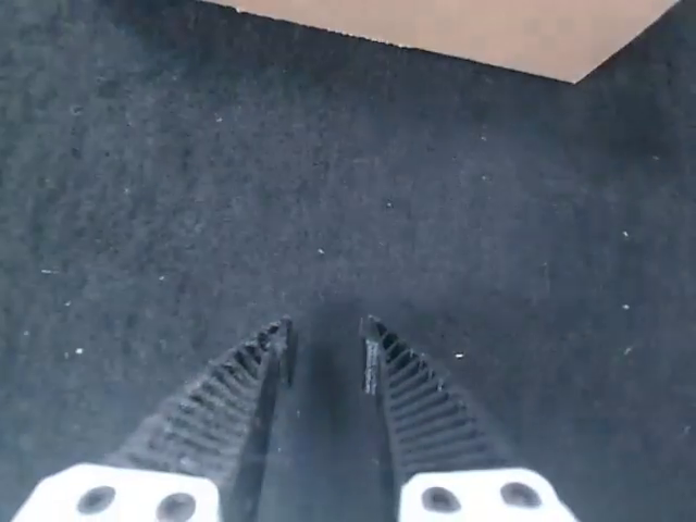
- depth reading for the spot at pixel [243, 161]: 0.141 m
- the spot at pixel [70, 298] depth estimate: 0.136 m
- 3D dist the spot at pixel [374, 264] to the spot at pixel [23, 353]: 0.099 m
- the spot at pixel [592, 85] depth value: 0.146 m
